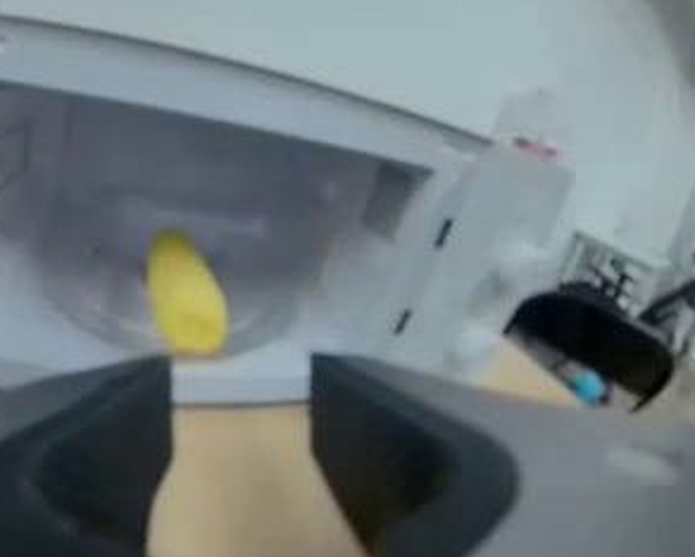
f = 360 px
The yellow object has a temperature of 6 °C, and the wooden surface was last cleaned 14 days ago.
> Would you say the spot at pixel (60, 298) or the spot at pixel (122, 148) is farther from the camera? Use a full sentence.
Between the spot at pixel (60, 298) and the spot at pixel (122, 148), the object deeper in the scene is the spot at pixel (122, 148).
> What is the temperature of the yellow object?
The temperature of the yellow object is 6 °C.
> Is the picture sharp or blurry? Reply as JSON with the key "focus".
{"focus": "blurry"}
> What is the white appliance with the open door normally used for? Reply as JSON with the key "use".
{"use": "heating food"}
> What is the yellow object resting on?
It is resting on the round clear plate inside the open appliance.
